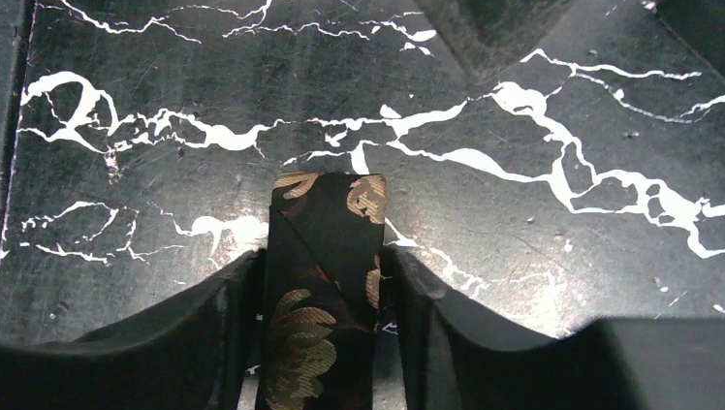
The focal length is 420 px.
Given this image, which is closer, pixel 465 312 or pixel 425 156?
pixel 465 312

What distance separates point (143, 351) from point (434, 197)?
11.4cm

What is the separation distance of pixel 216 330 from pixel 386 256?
0.07 meters

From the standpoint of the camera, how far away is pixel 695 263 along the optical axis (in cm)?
16.0

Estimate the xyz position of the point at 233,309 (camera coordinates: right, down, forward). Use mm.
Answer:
(-36, 29, 116)

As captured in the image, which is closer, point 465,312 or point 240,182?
point 465,312

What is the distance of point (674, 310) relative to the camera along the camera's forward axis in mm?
159

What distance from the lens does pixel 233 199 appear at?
0.502 ft

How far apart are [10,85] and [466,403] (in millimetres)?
188

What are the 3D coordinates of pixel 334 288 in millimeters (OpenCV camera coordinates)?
(-8, 22, 113)

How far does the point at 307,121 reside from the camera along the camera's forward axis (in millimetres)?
156

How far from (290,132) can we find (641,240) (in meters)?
0.14

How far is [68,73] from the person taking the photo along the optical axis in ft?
0.50

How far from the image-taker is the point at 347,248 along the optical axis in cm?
11.6

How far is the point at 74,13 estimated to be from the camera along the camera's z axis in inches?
6.04

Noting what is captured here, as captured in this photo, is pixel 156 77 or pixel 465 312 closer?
pixel 465 312

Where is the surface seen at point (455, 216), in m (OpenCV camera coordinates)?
(0.034, 0.004, 0.157)

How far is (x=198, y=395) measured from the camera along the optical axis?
0.09 metres

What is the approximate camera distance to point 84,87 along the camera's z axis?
152mm

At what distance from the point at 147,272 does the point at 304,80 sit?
0.09 metres

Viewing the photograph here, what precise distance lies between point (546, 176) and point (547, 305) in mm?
48
